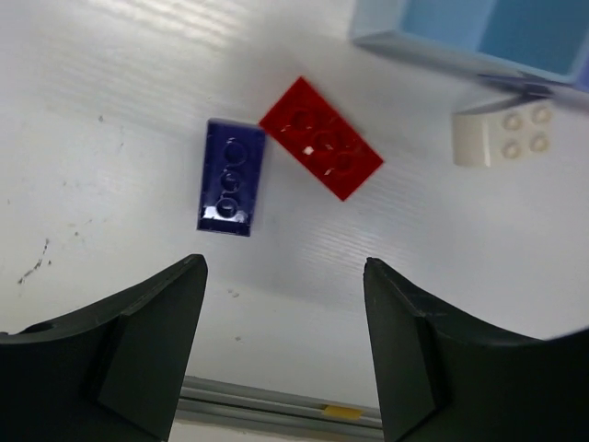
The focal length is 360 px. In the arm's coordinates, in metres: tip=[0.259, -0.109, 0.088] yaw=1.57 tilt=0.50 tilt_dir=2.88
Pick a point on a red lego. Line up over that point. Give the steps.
Red lego: pixel (301, 122)
Going straight down, the gripper lands at: (267, 202)
Gap right in the picture: about 0.017 m
Gap up in the picture: about 0.050 m
Picture right, in the arm's axes = (cos(yaw), sin(yaw)) = (cos(1.57), sin(1.57)) = (0.001, 1.000)
Picture up, in the arm's axes = (-sin(yaw), cos(yaw)) = (-1.000, 0.001)
Move = gap right * picture right + gap up * picture up = 0.017 * (0.001, 1.000) + 0.050 * (-1.000, 0.001) = (-0.050, 0.017) m
Target = tip + move = (0.259, -0.109) + (-0.050, 0.017) = (0.209, -0.092) m
Length of the move = sqrt((-0.050)^2 + 0.017^2) = 0.053 m
Lined up already (within 0.02 m)? 0.053 >= 0.02, so no
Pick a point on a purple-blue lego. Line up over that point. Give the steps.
Purple-blue lego: pixel (234, 151)
Going straight down, the gripper lands at: (267, 202)
Gap right in the picture: about -0.018 m
Gap up in the picture: about 0.033 m
Picture right, in the arm's axes = (cos(yaw), sin(yaw)) = (cos(1.57), sin(1.57)) = (0.001, 1.000)
Picture up, in the arm's axes = (-sin(yaw), cos(yaw)) = (-1.000, 0.001)
Move = gap right * picture right + gap up * picture up = -0.018 * (0.001, 1.000) + 0.033 * (-1.000, 0.001) = (-0.033, -0.018) m
Target = tip + move = (0.259, -0.109) + (-0.033, -0.018) = (0.226, -0.127) m
Length of the move = sqrt((-0.033)^2 + (-0.018)^2) = 0.038 m
Lined up already (within 0.02 m)? 0.038 >= 0.02, so no
